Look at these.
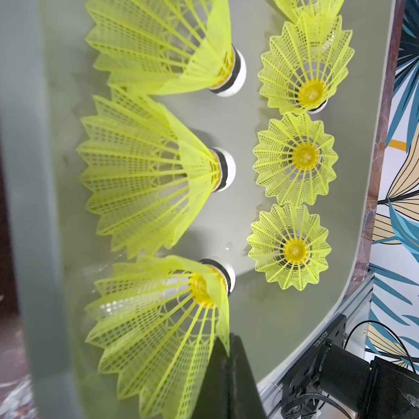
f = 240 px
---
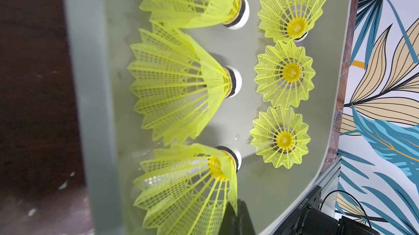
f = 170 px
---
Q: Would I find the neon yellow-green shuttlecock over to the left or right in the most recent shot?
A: Right.
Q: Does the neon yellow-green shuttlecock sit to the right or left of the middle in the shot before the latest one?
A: Right.
